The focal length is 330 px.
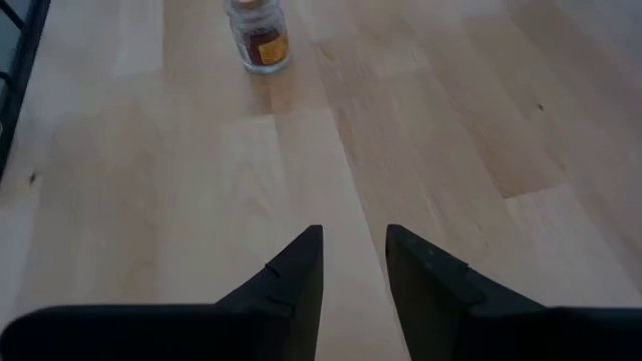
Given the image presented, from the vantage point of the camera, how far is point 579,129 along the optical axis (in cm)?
22.1

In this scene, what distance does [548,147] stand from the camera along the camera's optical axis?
21.6 centimetres

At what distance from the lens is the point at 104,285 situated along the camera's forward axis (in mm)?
193

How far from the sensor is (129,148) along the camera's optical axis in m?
0.24

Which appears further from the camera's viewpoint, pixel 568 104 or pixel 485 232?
pixel 568 104

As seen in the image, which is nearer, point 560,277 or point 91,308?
point 91,308

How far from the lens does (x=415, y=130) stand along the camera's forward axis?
0.754ft

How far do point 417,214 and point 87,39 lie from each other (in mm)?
337

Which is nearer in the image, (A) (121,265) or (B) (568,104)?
(A) (121,265)

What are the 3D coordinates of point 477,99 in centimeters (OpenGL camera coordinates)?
(11.4, 6.1, -23.9)

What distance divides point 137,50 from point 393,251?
306 mm

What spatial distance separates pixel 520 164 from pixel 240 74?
0.22 meters

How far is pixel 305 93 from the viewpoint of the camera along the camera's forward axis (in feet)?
0.83

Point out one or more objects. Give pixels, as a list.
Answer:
- glass jar (259, 36)

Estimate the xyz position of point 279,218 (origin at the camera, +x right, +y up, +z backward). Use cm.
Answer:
(-2.8, -2.3, -20.6)

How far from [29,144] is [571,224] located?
38.1 centimetres

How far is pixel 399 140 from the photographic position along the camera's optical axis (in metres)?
0.23

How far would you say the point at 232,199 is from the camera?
214 mm
